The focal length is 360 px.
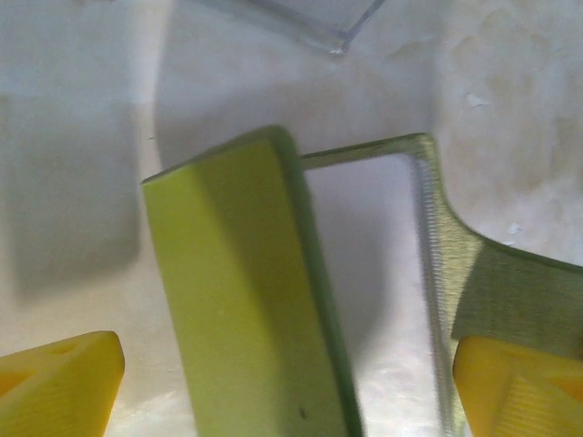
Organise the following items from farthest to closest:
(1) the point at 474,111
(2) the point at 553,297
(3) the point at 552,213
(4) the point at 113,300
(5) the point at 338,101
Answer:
(3) the point at 552,213, (1) the point at 474,111, (5) the point at 338,101, (4) the point at 113,300, (2) the point at 553,297

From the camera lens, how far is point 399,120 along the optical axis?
0.501 ft

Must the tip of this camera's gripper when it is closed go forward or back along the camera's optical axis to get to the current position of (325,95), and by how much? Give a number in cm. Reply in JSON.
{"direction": "forward", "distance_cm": 4.2}

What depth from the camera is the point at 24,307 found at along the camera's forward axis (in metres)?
0.09

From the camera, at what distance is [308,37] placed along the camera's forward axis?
130 mm

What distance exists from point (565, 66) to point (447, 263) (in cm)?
20.6

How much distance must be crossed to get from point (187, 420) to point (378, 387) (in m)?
0.08

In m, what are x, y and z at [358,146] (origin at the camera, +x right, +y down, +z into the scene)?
(0.029, -0.030, 0.142)

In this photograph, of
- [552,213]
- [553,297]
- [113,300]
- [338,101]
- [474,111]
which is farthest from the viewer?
[552,213]

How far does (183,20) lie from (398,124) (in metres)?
0.09

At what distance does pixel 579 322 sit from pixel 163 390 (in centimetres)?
11.3

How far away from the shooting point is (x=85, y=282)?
0.10 metres

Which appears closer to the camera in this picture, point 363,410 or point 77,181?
point 77,181

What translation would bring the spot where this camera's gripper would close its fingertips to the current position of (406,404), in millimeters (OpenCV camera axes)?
(53, 47, 64)

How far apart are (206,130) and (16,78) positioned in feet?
0.17

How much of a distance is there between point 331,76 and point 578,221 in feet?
0.65

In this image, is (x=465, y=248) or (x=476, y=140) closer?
(x=465, y=248)

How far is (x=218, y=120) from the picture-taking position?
11.7 centimetres

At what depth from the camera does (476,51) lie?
0.575 ft

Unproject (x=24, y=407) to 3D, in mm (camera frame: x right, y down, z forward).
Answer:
(-45, 32, 61)

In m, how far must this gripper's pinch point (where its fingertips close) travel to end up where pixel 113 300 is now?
0.05

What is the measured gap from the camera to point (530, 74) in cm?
19.7

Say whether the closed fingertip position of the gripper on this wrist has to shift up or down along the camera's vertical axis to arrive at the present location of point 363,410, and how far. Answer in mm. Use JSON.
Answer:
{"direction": "down", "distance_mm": 43}

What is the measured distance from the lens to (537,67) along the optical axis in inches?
7.85

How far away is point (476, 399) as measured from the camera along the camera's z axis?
0.276ft

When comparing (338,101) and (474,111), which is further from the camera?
(474,111)

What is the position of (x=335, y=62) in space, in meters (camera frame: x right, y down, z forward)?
(0.019, -0.061, 0.137)
